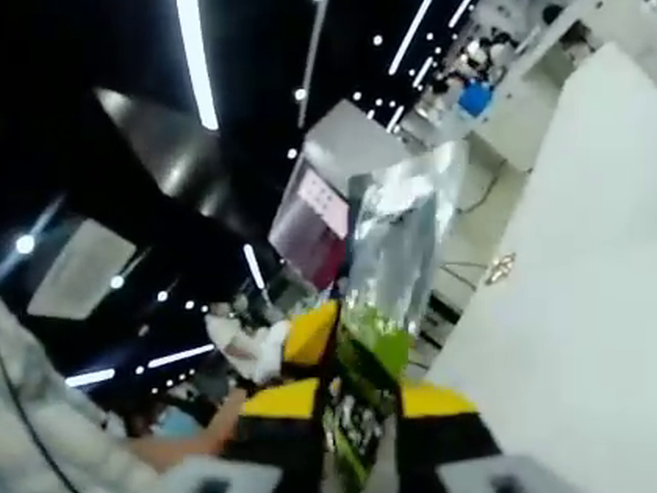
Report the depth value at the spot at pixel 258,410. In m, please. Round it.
0.1 m

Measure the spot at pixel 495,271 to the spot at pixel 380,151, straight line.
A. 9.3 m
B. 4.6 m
B. 4.6 m

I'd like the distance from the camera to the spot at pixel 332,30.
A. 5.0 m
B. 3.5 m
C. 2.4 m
B. 3.5 m

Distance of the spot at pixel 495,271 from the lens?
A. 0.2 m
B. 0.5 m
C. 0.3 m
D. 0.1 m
B. 0.5 m

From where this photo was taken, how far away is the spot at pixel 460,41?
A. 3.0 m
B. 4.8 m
B. 4.8 m

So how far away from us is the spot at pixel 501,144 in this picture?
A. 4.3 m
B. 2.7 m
B. 2.7 m

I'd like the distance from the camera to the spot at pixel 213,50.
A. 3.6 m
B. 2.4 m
B. 2.4 m

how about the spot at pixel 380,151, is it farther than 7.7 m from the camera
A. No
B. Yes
A. No

